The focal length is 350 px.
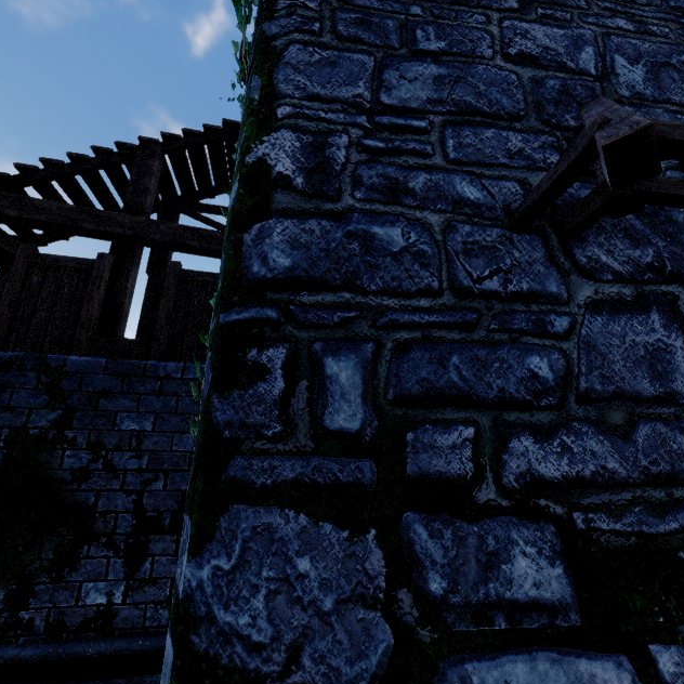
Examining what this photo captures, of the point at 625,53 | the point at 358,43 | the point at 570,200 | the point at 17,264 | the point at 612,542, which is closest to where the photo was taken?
the point at 612,542

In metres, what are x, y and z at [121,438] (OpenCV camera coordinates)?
(-2.20, 0.97, 3.46)

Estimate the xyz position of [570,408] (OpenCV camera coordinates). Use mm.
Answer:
(1277, 370, 1929)

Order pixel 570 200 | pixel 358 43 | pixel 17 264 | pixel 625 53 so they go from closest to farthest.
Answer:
pixel 570 200, pixel 358 43, pixel 625 53, pixel 17 264

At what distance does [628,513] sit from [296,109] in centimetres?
310

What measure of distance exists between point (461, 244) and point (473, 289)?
0.31 meters

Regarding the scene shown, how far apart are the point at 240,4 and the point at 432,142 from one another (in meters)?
1.79

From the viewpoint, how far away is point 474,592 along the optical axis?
1.60m

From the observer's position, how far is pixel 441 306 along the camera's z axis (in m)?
2.03

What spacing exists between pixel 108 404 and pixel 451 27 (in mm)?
4604

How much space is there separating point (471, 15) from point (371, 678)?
4456 millimetres

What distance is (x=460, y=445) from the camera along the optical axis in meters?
1.80

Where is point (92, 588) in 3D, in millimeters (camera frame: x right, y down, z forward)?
(-2217, 2189, 3075)

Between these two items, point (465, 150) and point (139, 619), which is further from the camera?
point (139, 619)

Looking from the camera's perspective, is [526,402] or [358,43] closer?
[526,402]

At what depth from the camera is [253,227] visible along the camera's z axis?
83.1 inches

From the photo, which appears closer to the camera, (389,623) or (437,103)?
(389,623)

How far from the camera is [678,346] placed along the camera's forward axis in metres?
2.13

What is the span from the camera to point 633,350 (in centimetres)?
209

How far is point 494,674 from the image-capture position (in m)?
1.52

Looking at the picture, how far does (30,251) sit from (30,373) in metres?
2.27

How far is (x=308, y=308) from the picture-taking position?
1.93 m

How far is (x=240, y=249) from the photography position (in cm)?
209
